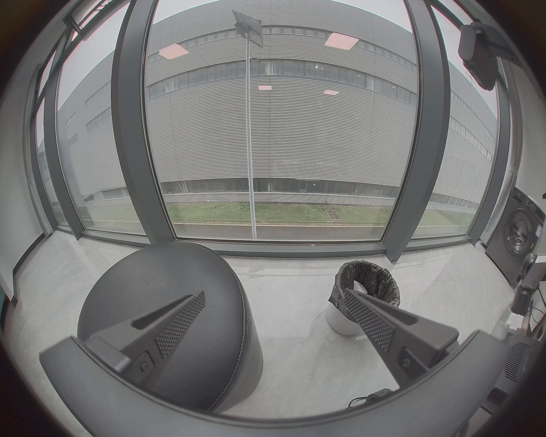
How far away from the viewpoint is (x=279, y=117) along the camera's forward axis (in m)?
0.55

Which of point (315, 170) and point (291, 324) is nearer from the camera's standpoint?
point (291, 324)

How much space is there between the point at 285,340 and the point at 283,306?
0.15 m

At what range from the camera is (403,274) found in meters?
0.67

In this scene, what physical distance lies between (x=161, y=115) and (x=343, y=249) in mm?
1209

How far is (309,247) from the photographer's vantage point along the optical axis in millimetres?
836

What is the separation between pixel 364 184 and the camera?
0.69 m

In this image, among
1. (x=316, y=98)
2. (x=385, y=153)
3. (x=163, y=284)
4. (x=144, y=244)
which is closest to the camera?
(x=163, y=284)

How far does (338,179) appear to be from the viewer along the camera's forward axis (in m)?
0.69

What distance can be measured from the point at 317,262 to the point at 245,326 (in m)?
0.71

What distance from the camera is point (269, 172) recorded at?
676mm

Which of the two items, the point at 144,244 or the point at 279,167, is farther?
the point at 144,244

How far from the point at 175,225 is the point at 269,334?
2.663 ft

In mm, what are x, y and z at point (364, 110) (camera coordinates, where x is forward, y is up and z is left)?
(510, 496, -418)

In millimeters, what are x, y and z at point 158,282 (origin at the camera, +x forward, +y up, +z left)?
(182, -98, 177)

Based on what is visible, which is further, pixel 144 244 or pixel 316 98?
pixel 144 244

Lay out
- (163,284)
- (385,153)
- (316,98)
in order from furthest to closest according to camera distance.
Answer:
1. (385,153)
2. (316,98)
3. (163,284)

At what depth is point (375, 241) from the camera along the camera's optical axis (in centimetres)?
86.1

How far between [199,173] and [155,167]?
271 mm

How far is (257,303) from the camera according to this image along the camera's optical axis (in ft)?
1.94

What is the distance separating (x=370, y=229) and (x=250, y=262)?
0.76 m

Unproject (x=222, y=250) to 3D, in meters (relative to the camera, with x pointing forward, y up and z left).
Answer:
(0.815, -0.182, 0.292)

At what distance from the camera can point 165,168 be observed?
0.65 meters
